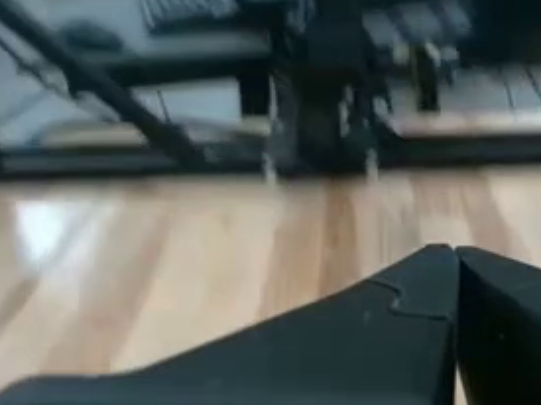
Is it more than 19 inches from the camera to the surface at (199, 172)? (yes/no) yes
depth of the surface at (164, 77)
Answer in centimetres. 97.8 centimetres
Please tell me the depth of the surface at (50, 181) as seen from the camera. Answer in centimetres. 73.6 centimetres
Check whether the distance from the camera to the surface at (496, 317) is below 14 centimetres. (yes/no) yes
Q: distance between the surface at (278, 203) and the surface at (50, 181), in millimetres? 257 millimetres
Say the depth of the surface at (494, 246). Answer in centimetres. 52.7 centimetres
